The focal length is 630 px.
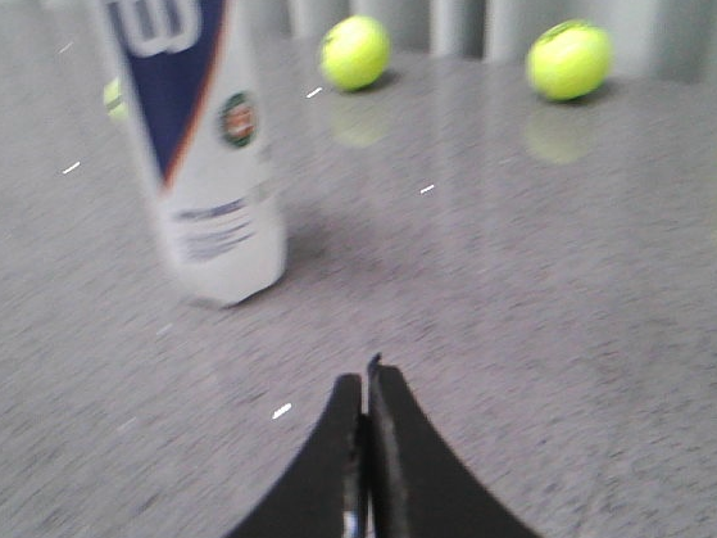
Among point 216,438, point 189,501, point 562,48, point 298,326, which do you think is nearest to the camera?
point 189,501

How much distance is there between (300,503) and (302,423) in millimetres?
227

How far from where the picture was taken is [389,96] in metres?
0.597

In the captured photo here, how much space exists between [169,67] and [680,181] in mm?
330

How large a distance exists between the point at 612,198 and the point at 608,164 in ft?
0.147

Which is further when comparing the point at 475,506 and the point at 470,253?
the point at 470,253

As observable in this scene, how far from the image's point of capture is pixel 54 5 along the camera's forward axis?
3.510 feet

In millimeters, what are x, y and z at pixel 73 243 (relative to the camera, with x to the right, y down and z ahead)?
(-205, -19, 457)

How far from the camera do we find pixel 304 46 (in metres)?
0.750

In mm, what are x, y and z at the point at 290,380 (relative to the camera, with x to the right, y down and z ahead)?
(-34, 56, 319)

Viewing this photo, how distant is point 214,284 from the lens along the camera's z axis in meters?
0.361

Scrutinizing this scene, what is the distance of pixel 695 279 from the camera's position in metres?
0.339

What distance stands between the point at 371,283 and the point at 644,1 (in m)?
0.367

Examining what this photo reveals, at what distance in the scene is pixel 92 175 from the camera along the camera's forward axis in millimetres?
543

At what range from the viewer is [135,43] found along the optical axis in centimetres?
27.7

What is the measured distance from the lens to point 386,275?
0.377 metres

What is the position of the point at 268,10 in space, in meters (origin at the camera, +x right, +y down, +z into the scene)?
(-0.116, -0.332, 0.802)

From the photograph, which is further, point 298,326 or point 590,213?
point 590,213

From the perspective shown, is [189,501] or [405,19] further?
[405,19]

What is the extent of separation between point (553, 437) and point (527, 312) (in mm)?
80

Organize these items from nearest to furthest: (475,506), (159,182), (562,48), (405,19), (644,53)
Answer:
1. (475,506)
2. (159,182)
3. (562,48)
4. (644,53)
5. (405,19)

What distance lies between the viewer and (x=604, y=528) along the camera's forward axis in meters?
0.237

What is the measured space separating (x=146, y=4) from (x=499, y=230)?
241mm
